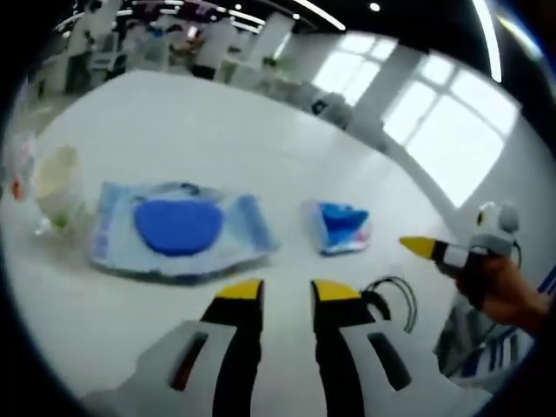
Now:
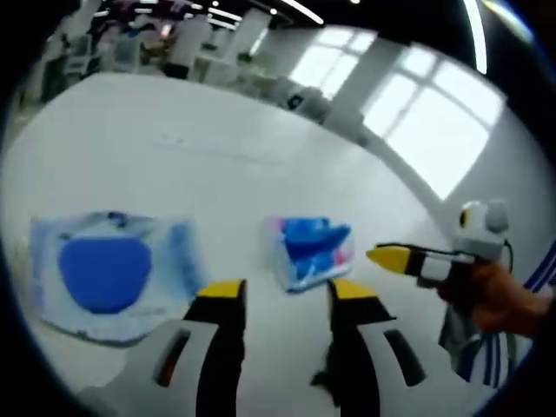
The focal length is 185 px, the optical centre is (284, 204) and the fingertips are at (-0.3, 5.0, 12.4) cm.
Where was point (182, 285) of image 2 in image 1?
[248, 238]
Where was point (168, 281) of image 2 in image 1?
[238, 236]
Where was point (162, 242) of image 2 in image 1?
[231, 208]
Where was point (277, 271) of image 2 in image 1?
[313, 237]
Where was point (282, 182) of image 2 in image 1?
[314, 176]
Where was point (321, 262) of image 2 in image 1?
[345, 237]
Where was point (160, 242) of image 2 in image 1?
[229, 208]
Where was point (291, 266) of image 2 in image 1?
[326, 234]
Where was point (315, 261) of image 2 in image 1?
[341, 235]
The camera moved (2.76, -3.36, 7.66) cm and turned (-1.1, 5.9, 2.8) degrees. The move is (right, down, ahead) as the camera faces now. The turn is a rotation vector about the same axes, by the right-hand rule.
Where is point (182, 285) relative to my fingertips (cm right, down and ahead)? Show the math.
Same point in image 1: (248, 238)
Lens distortion: too large to triangulate
Depth by eye ~ 13.3 cm
Right of the camera ~ -9.0 cm
Down from the camera ~ 7.1 cm
From the fingertips = (right, down, depth) - fingertips = (-9.0, 7.1, 13.3) - (-0.3, 5.0, 12.4) = (-8.7, 2.1, 0.9) cm
Between the fingers? no
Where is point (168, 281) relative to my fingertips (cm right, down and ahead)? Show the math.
Same point in image 1: (238, 236)
Lens distortion: too large to triangulate
Depth by eye ~ 13.2 cm
Right of the camera ~ -10.4 cm
Down from the camera ~ 6.8 cm
From the fingertips = (right, down, depth) - fingertips = (-10.4, 6.8, 13.2) - (-0.3, 5.0, 12.4) = (-10.1, 1.8, 0.8) cm
Between the fingers? no
